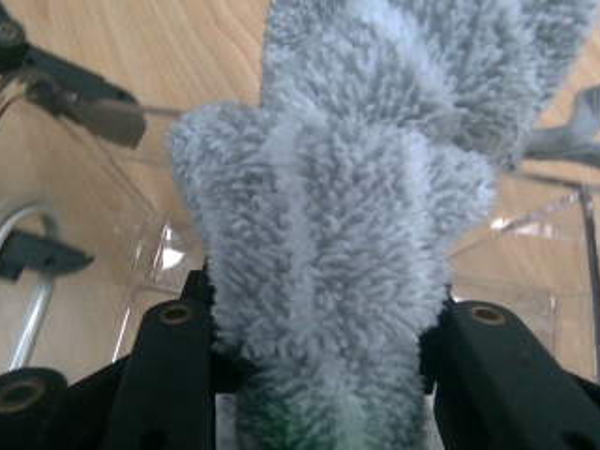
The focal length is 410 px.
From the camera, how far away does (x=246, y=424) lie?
0.237 feet

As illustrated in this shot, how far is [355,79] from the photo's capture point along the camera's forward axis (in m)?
0.068

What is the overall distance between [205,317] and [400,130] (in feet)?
0.155

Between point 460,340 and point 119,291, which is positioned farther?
point 119,291

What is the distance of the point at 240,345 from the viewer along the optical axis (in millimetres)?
71

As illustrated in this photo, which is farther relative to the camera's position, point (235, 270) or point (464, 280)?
point (464, 280)

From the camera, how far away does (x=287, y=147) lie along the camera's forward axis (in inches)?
2.67

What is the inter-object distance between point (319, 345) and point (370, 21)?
0.054 metres

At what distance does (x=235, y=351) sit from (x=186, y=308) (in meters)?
0.013

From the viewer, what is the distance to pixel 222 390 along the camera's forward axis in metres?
0.074

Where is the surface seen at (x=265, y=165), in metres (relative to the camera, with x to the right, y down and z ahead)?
(-0.006, -0.010, 0.068)

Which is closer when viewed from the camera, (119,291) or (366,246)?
(366,246)

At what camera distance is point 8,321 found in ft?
0.709

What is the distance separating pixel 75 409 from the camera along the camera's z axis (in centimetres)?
5.9

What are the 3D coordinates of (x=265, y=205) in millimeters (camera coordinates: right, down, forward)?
(-6, -3, 69)

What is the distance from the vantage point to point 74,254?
116 millimetres

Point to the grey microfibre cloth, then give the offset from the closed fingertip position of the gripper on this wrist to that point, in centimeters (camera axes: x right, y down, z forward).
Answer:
[342,233], offset (0.7, -0.5, -4.5)

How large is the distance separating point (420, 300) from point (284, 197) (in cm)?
3.0
